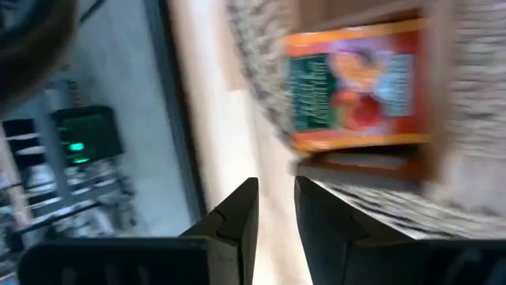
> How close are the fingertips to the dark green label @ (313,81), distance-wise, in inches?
Approximately 3 inches.
